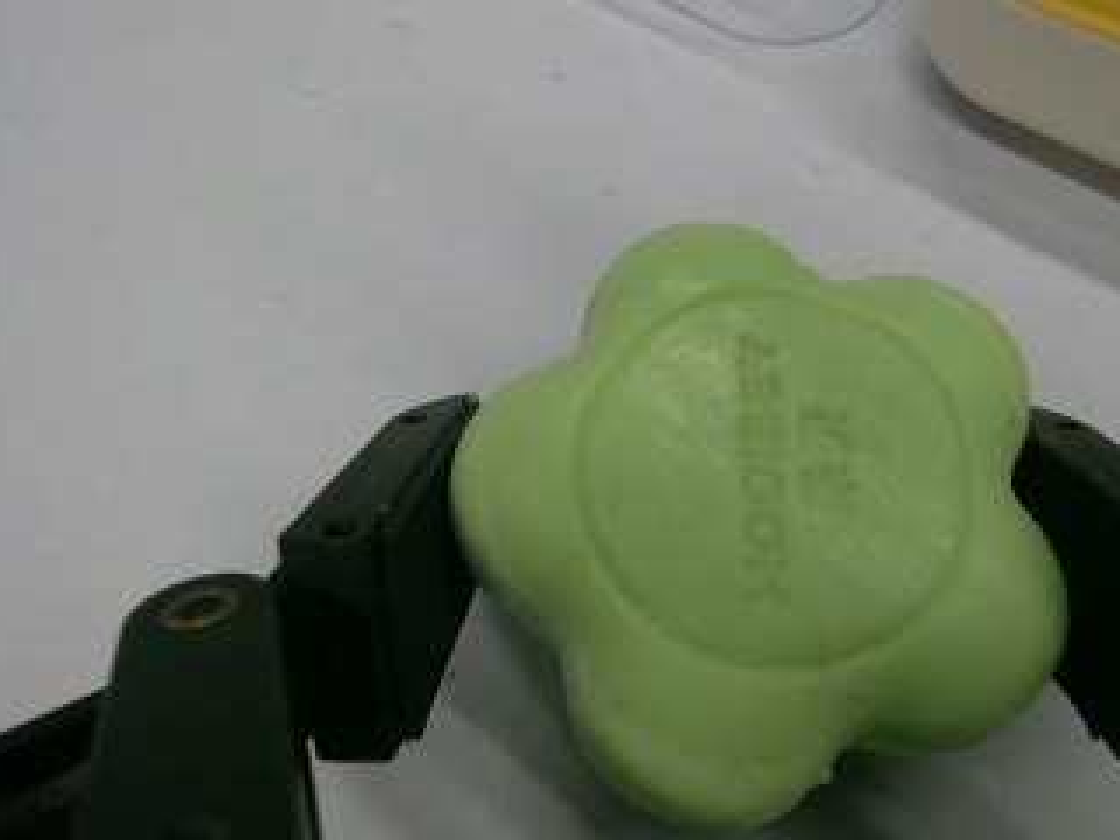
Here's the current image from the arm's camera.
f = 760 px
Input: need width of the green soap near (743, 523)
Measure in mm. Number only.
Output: 56
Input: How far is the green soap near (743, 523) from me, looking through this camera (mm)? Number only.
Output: 66
